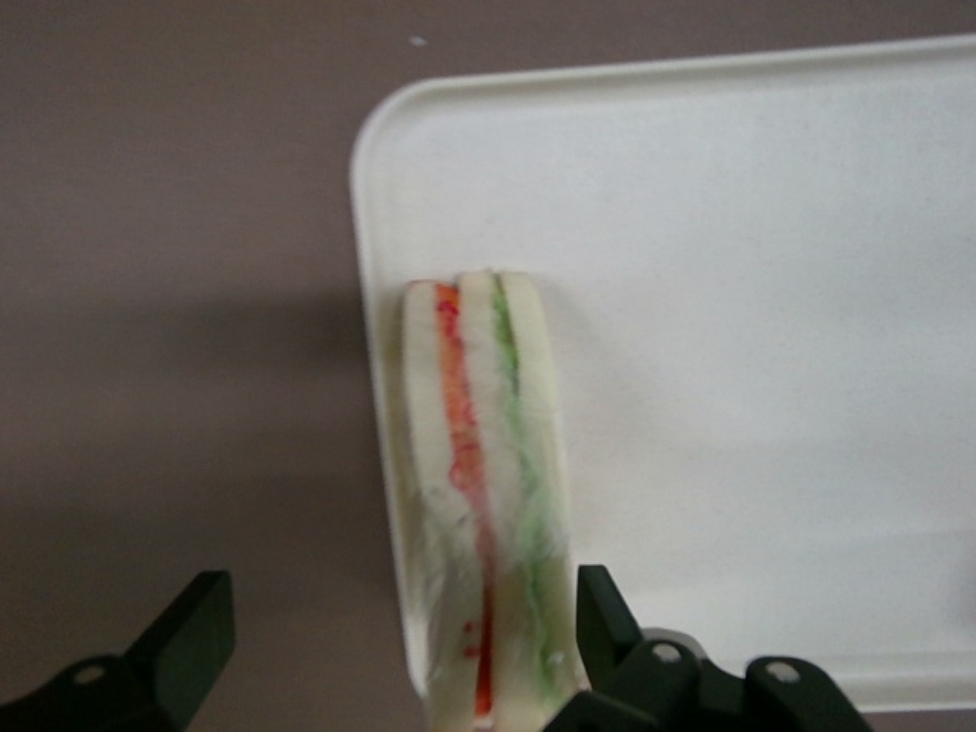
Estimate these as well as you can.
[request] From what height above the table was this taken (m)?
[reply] about 0.235 metres
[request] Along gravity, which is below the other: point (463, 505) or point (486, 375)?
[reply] point (486, 375)
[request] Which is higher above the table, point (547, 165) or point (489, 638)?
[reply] point (489, 638)
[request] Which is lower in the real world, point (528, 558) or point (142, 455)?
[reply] point (142, 455)
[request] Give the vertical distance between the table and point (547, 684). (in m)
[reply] about 0.099 metres
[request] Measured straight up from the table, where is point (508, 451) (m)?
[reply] about 0.077 metres
